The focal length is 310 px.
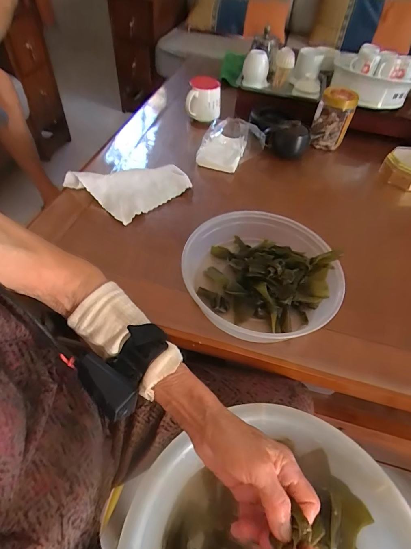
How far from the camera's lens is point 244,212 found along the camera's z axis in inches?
21.44

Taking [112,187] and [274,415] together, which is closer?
[274,415]

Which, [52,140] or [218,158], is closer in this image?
[218,158]

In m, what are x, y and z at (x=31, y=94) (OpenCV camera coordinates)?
(-0.791, -0.818, 1.394)

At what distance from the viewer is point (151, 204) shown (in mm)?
613

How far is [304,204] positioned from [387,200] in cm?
23.9

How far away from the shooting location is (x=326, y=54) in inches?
36.20

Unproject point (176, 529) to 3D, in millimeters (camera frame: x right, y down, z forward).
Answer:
(-39, 338, 408)

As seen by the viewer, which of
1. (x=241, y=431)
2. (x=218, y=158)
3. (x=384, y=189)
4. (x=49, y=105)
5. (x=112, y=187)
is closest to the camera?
(x=241, y=431)

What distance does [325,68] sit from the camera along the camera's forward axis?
953mm

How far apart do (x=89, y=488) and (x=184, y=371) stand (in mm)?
173

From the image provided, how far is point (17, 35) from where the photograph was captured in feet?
3.977

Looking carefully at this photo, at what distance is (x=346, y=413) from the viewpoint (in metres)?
0.593

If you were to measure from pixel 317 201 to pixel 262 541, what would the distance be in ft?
2.947

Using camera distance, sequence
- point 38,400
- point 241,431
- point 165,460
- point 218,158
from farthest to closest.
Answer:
point 218,158 → point 165,460 → point 38,400 → point 241,431

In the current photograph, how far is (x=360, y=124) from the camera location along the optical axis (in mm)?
853

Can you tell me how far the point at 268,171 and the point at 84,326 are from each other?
737 millimetres

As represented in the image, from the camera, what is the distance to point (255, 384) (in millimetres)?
443

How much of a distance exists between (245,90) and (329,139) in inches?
10.64

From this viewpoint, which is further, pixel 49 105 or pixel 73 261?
pixel 49 105

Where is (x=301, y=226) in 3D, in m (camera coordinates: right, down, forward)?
(0.165, -0.082, 0.529)

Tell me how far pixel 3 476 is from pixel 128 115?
2.034 meters

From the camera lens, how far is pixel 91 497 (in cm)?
33.8
